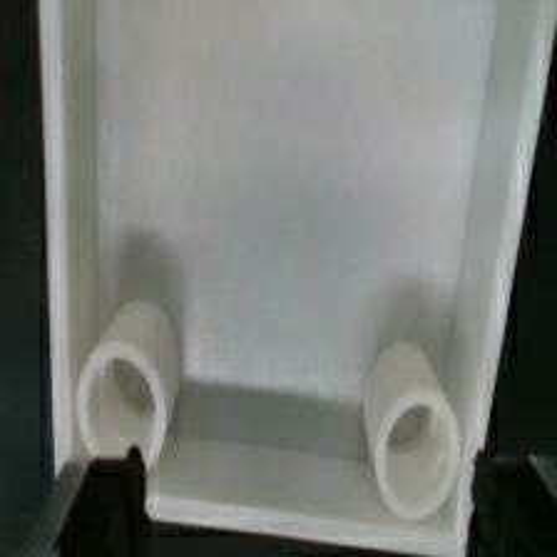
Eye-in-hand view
Looking through the camera, point x=197, y=341 is about 171 millimetres away.
The camera's distance to point x=506, y=386 comes out to 179 millimetres.
The camera sees point x=356, y=518 at a depth of 160 millimetres.
The camera sees point x=254, y=379 at a depth of 175 millimetres.
